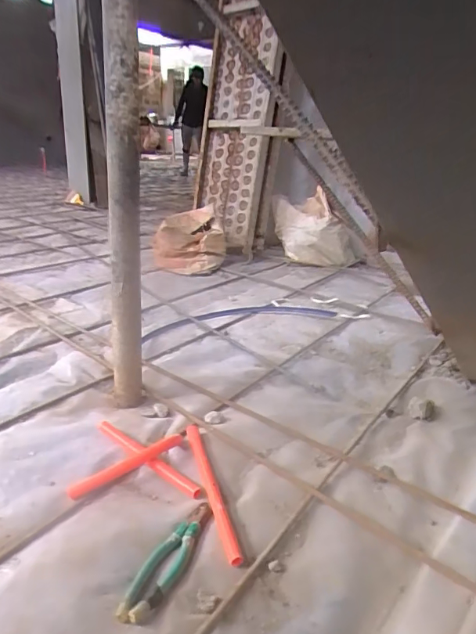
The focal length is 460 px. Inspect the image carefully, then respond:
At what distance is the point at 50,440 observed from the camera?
91.0 cm

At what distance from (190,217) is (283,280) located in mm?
560

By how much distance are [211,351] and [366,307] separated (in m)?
0.73

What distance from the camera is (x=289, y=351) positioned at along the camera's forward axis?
4.553 feet

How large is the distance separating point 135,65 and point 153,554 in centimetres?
77.6

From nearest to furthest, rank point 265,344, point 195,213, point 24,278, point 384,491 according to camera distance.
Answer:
point 384,491
point 265,344
point 24,278
point 195,213

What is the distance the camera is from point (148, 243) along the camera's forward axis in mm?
2649

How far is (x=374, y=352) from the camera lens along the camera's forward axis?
1401 millimetres

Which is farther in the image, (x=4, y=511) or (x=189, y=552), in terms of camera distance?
(x=4, y=511)

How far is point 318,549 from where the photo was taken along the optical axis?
2.300 ft

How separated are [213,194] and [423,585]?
94.02 inches

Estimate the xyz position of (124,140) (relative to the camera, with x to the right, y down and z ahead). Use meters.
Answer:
(-0.216, -0.335, 0.874)

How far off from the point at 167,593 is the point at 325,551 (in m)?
0.24

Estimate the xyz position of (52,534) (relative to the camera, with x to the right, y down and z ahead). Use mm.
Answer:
(-282, 332, 702)

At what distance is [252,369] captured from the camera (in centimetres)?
124.6

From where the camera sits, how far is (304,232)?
2.41 meters

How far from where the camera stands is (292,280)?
2.20 meters

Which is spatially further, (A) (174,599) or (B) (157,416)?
(B) (157,416)

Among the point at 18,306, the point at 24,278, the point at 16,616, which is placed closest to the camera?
the point at 16,616

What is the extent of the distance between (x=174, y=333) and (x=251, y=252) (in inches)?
45.64

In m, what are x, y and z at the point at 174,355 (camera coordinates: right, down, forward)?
(-0.182, 0.112, 1.327)

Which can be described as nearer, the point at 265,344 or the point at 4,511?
the point at 4,511

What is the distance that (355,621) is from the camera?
60.0cm
